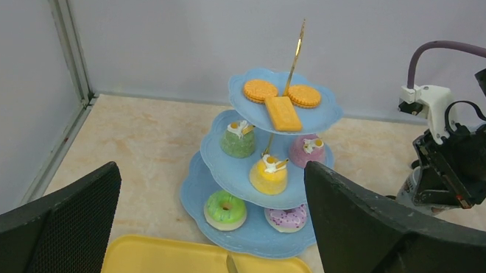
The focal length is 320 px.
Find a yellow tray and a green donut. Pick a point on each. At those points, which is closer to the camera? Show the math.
Yellow tray: at (177, 267), depth ≈ 46.3 cm
Green donut: at (225, 207), depth ≈ 51.7 cm
Comparison: 46.3 < 51.7
Closer: yellow tray
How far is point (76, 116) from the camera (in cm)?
73.3
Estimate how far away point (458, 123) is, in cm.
40.3
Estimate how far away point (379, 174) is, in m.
0.620
